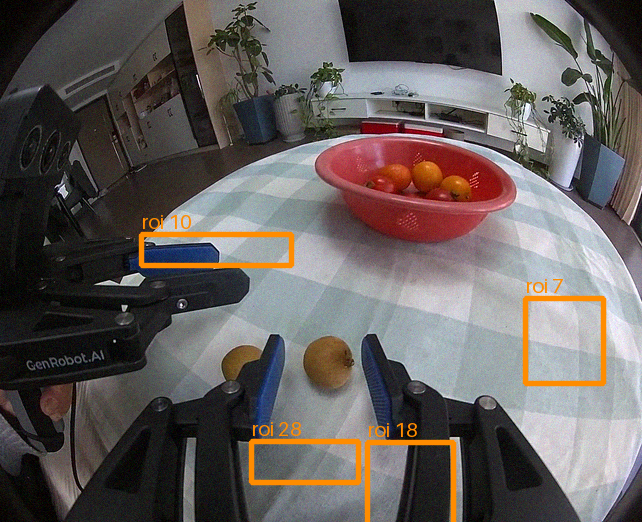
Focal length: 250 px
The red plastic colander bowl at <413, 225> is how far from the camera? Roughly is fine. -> 17 centimeters
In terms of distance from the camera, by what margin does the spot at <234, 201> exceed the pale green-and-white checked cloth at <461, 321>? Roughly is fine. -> 16 centimeters
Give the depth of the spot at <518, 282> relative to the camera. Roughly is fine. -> 16 centimeters
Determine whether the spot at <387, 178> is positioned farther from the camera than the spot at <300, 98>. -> no
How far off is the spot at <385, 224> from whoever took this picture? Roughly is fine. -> 19 centimeters
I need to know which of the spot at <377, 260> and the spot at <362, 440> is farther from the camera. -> the spot at <377, 260>
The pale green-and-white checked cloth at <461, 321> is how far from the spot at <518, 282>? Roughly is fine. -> 7 centimeters
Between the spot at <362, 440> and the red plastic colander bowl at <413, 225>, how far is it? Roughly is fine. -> 15 centimeters
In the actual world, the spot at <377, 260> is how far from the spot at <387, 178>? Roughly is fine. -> 10 centimeters
